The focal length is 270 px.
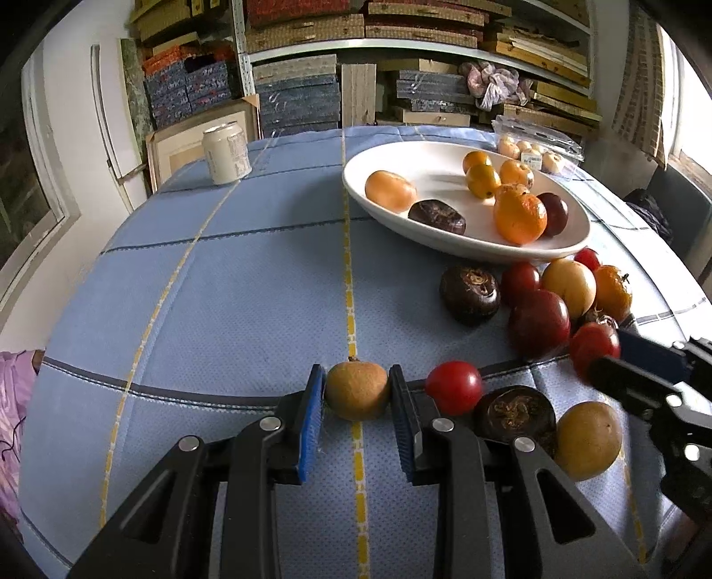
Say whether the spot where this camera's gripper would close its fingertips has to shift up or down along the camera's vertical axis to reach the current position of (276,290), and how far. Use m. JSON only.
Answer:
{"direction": "up", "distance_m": 0.044}

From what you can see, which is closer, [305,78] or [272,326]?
[272,326]

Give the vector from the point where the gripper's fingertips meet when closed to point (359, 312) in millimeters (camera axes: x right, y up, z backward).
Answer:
(1, 29, -42)

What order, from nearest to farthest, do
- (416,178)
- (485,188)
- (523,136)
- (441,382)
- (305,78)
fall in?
(441,382) < (485,188) < (416,178) < (523,136) < (305,78)

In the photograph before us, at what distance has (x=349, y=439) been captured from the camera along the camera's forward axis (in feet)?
0.392

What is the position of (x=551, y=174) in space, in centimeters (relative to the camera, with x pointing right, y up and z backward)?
(35.2, 23.3, -36.4)

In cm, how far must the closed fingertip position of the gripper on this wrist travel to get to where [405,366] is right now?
3.0

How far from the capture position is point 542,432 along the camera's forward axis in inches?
3.66

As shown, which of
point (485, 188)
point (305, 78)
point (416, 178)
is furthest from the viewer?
point (305, 78)

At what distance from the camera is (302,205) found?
27.2 cm

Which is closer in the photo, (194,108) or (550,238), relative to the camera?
(550,238)

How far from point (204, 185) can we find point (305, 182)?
18.4 cm

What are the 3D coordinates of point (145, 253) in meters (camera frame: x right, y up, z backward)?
(-0.237, 0.056, -0.235)

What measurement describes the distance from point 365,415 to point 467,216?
207 mm

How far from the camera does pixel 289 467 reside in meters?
0.065

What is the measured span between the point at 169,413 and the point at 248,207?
0.769ft

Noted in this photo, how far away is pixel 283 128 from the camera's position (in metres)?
1.109

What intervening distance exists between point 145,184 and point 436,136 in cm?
146.6

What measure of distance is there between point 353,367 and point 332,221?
0.557ft

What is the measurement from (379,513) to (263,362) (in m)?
0.103

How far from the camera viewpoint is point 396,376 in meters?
0.112

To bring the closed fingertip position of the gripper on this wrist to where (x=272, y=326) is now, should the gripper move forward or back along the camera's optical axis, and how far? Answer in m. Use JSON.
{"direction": "forward", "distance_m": 0.037}

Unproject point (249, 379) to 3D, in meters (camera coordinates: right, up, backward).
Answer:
(-0.061, -0.043, -0.143)

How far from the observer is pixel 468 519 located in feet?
0.142

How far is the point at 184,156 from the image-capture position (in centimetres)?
100.0

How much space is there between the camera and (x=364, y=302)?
0.581 ft

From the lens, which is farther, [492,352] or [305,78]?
[305,78]
